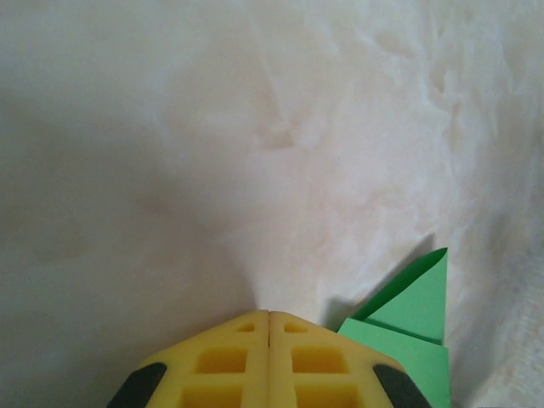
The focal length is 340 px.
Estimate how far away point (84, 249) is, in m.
0.065
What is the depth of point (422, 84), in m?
0.127
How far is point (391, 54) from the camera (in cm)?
11.3
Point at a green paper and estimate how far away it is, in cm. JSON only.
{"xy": [409, 306], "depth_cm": 14.0}
